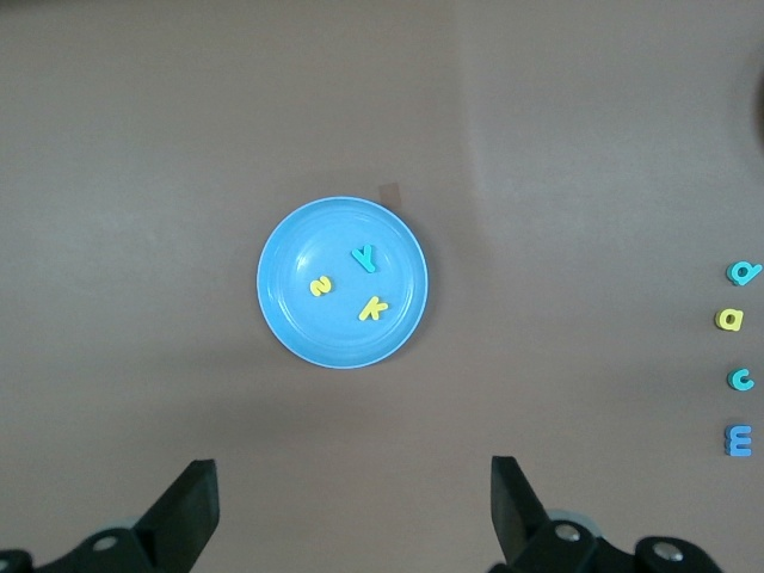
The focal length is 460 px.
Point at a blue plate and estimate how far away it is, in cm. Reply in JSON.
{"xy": [312, 245], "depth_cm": 54.9}
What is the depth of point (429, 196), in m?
0.545
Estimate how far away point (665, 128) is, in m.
0.525
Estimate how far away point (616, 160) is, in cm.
53.1
